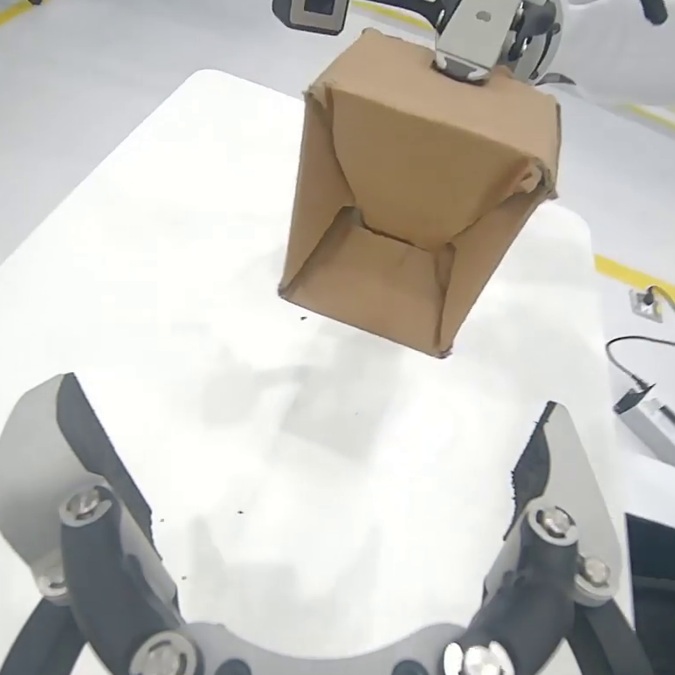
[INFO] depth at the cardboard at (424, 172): 12 centimeters
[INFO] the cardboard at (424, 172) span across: 7 centimeters
